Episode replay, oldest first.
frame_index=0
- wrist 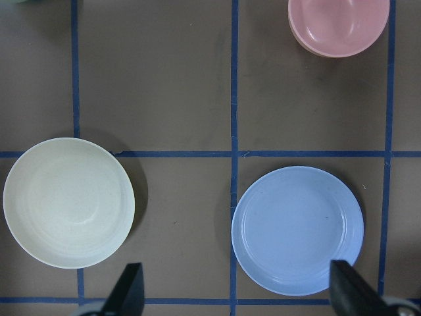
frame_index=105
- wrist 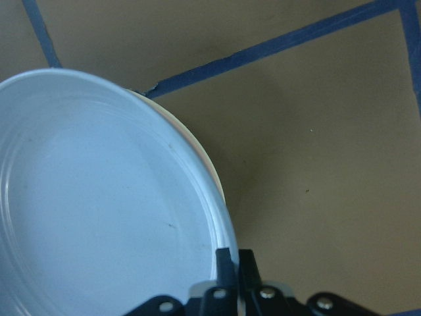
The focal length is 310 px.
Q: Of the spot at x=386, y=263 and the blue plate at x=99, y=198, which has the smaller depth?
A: The blue plate at x=99, y=198.
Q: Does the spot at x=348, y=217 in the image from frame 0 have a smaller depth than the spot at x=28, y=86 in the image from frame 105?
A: No.
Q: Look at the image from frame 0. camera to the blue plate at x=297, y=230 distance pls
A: 48.6 centimeters.
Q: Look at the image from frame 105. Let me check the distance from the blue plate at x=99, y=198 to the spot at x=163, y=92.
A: 9.0 centimeters.
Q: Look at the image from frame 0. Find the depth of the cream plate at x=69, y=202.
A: 48.0 centimeters.
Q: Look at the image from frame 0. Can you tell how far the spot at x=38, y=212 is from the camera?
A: 48.0 centimeters.
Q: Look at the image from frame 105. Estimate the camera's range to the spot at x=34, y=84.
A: 17.5 centimeters.
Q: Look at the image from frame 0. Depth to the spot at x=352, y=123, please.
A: 47.7 centimeters.
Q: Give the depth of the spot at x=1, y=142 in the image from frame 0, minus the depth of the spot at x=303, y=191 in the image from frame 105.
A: 24.9 centimeters.
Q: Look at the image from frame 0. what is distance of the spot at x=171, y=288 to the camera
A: 49.6 centimeters.
